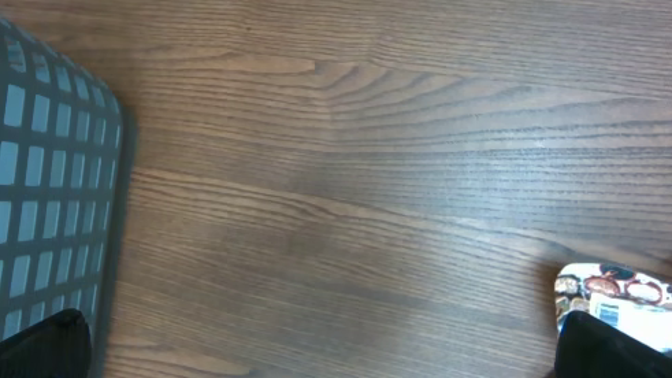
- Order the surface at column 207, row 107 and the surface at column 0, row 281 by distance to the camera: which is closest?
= surface at column 0, row 281
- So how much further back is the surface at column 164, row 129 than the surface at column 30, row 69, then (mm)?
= 153
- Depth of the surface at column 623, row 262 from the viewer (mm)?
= 360
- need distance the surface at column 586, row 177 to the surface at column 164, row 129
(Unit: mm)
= 376
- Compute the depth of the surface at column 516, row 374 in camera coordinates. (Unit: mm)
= 368
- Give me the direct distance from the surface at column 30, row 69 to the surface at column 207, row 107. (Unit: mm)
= 164
